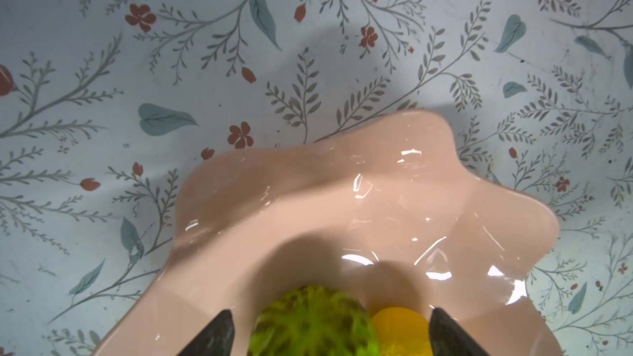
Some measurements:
Vertical direction of the bumpy green ball at 314,347 from the fruit bowl at 364,213 in the frame: down
With respect to the fruit bowl at 364,213, the fingertips show up on the left side of the frame.
